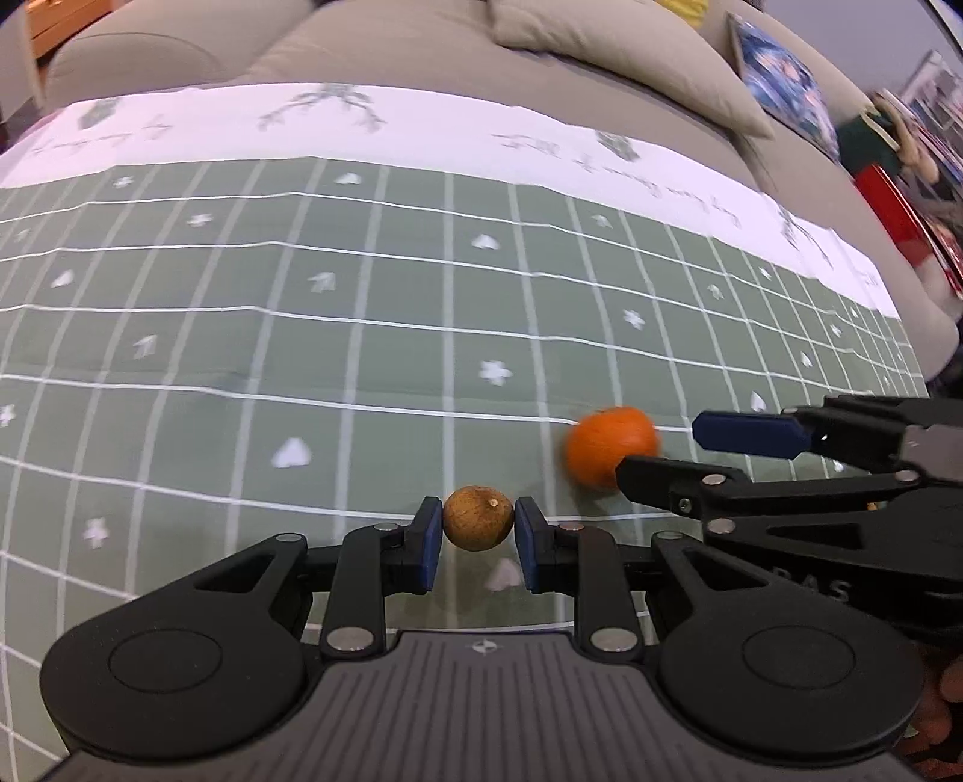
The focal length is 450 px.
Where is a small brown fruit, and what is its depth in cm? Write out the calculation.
Location: (478, 519)
Endpoints: (477, 486), (477, 551)
Size in the image = 551 - 486 = 65 px
Physical size ≈ 2.2 cm
Distance = focal length · physical size / size in the image = 450 · 2.2 / 65 = 15.2 cm
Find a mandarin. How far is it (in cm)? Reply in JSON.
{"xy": [611, 446], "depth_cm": 18.8}
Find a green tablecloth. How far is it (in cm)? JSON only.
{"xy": [241, 360], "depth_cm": 19.7}
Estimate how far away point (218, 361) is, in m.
0.19
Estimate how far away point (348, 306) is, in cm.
22.6
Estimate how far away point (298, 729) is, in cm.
4.1
